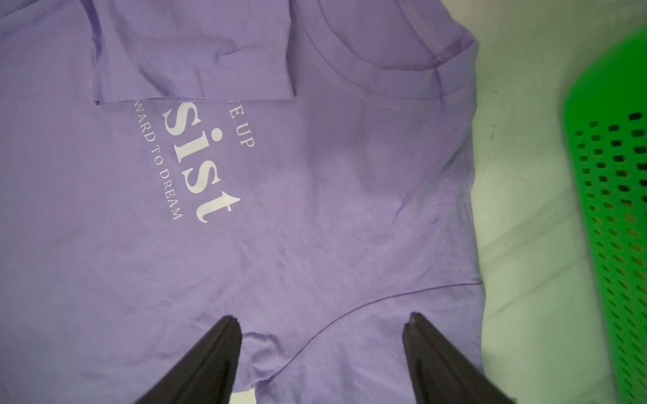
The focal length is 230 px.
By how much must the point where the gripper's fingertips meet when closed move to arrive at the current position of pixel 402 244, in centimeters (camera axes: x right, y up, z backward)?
(6.5, 1.7, -8.5)

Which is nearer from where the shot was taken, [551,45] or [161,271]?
[551,45]

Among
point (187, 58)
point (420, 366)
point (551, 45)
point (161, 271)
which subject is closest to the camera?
point (420, 366)

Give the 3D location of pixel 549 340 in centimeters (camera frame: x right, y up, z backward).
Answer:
(17.1, -9.8, -16.9)

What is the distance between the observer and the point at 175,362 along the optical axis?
0.737 feet

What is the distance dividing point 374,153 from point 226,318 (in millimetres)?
142

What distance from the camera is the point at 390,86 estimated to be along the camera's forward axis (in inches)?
6.73

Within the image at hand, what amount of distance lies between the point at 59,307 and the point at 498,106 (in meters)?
0.451

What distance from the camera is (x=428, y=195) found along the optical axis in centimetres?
17.4

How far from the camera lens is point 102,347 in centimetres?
23.9

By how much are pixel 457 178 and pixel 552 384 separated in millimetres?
162

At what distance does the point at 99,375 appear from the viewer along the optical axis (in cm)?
24.4

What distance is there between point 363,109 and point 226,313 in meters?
0.206

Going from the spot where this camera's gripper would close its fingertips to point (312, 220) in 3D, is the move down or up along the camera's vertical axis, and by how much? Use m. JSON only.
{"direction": "up", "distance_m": 0.034}

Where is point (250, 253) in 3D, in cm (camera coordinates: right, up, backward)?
(-6.2, -4.5, -20.2)

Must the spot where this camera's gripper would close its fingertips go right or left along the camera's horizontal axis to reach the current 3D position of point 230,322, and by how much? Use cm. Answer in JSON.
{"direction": "left", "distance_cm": 3.7}

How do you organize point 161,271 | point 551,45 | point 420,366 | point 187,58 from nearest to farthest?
1. point 420,366
2. point 551,45
3. point 187,58
4. point 161,271

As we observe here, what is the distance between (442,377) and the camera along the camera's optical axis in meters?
0.069

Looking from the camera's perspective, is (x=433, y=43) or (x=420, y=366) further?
(x=433, y=43)

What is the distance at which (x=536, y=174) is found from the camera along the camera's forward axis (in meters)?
0.160

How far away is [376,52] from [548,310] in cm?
22.0

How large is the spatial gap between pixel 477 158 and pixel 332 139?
0.354 ft

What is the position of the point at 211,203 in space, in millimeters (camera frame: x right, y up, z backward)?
(-97, -3, -204)

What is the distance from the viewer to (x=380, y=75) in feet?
0.563

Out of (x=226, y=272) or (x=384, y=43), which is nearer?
(x=384, y=43)

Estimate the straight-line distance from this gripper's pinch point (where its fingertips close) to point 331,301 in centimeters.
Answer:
10.3

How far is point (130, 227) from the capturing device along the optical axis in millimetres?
220
